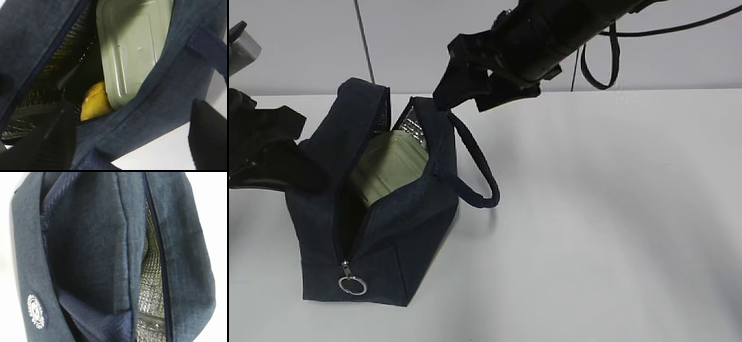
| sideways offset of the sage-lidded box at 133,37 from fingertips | right 0.5 cm |
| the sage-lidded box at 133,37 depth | 26.8 cm |
